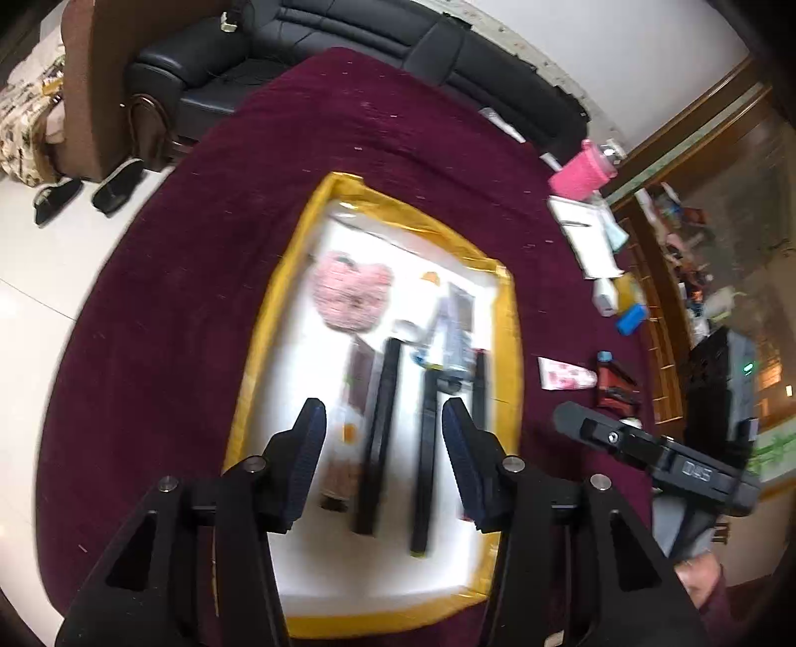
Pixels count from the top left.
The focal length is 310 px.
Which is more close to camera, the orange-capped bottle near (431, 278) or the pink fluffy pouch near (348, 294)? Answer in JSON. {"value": "pink fluffy pouch"}
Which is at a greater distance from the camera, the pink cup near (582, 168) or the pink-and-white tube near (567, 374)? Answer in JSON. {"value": "pink cup"}
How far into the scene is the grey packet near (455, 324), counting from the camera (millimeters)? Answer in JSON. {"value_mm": 246}
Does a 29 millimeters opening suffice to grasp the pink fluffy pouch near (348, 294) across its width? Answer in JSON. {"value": false}
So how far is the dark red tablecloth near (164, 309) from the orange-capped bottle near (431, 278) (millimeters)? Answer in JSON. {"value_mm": 198}
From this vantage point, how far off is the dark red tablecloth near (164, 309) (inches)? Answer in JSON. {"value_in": 6.2}
